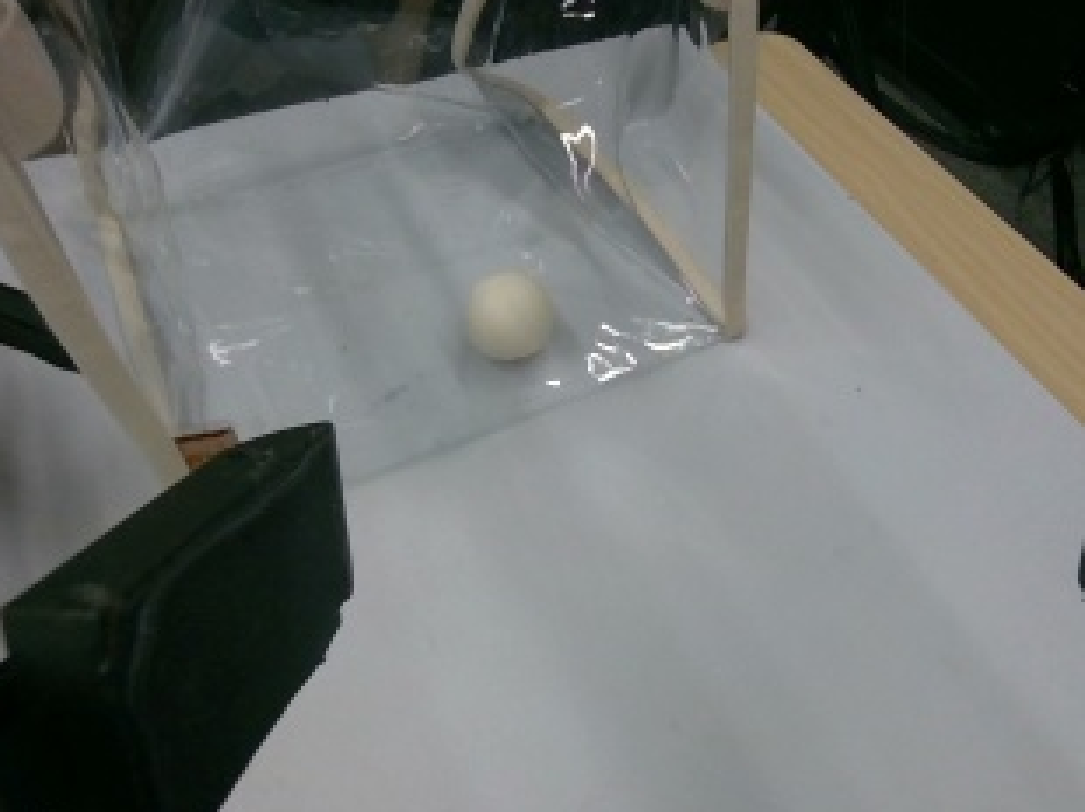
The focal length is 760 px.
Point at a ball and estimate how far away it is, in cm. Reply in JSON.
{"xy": [505, 313], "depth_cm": 34.2}
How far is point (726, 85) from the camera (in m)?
0.292
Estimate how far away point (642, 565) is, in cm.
29.5
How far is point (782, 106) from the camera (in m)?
0.518
